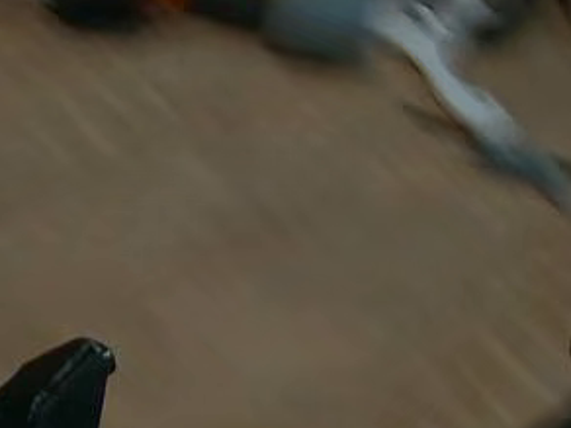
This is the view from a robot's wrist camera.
Distance, the point at (x=478, y=24) to the point at (x=42, y=294) in inches? Number only. -> 8
Distance, the point at (x=347, y=278) to the point at (x=560, y=198) in inches? Number only. -> 4
Distance, the point at (x=71, y=221) to the point at (x=386, y=415) in inches? Number only. -> 4
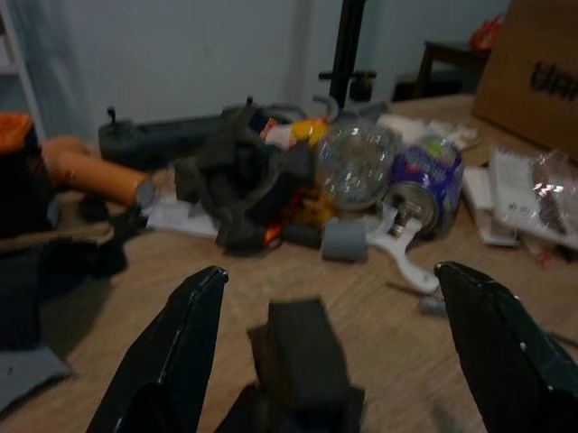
Distance, the point at (x=98, y=365) to the point at (x=381, y=231) in inches? Number only. -> 9
Distance, the point at (x=322, y=209) to the point at (x=338, y=356) in inches? Number only. -> 8
Distance, the point at (x=394, y=229) to the point at (x=565, y=175) in inches? Number only. -> 9
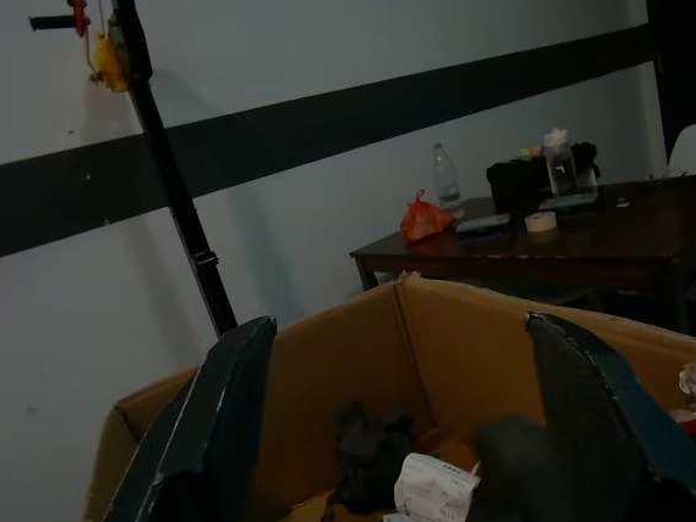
Distance, the point at (x=411, y=236) to the point at (x=581, y=405) in inches? Number only. -> 43
Distance, the point at (x=561, y=327) to the point at (x=158, y=452) in inches? Number only. -> 3
